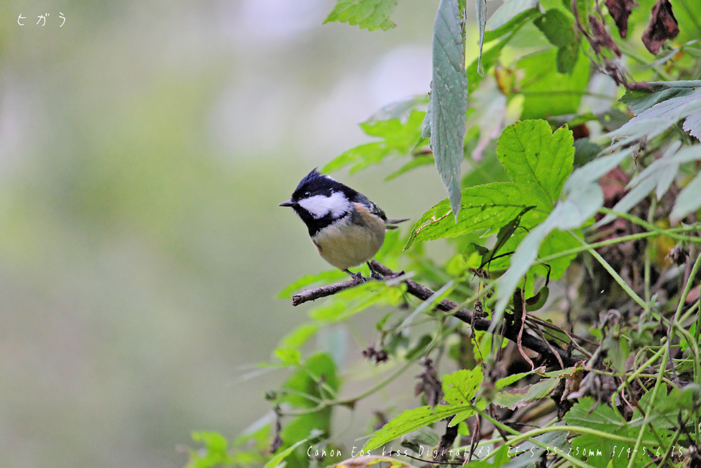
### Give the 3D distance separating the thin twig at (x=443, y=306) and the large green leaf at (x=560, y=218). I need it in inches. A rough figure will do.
Roughly 7 inches

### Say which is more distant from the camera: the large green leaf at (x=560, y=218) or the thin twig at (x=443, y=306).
The thin twig

